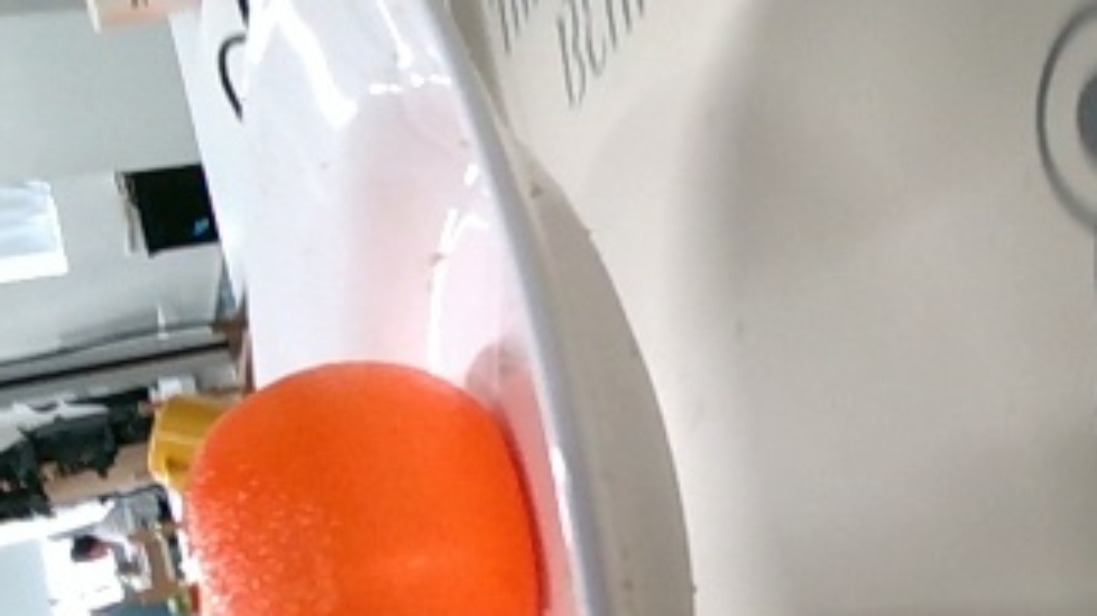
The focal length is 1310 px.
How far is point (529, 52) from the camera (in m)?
0.416
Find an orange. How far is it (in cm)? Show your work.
Pixel: (358, 496)
Endpoints: (204, 586), (532, 544)
Span in the image = √((532 - 204)² + (586 - 544)²) = 331 px
Real span ≈ 5.6 cm
Distance from the camera = focal length · real span / span in the image = 1310 · 5.6 / 331 = 22.2 cm
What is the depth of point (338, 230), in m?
0.267
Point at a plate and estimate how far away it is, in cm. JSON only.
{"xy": [408, 233], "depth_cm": 25.5}
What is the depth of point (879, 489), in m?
0.281
